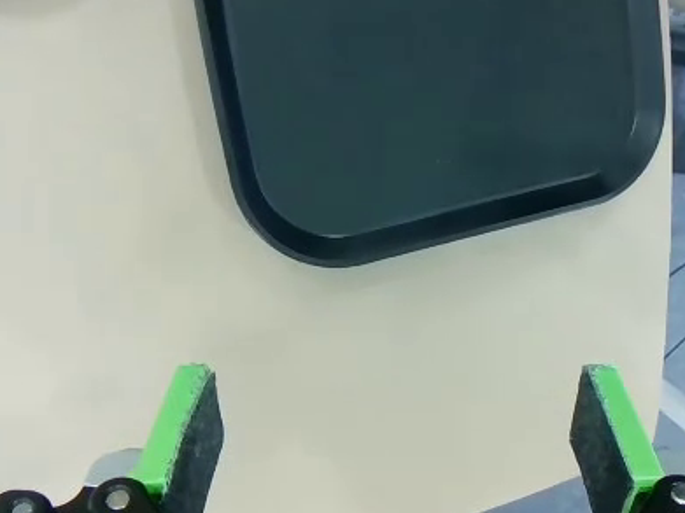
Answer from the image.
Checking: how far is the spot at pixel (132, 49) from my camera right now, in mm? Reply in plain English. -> The camera depth at the spot at pixel (132, 49) is 304 mm.
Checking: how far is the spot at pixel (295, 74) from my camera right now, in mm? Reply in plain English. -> The camera depth at the spot at pixel (295, 74) is 321 mm.
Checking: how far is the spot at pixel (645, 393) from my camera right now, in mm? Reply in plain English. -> The camera depth at the spot at pixel (645, 393) is 446 mm.
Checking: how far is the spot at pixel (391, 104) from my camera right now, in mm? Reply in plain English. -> The camera depth at the spot at pixel (391, 104) is 336 mm.
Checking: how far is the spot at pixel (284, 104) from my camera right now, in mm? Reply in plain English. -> The camera depth at the spot at pixel (284, 104) is 325 mm.
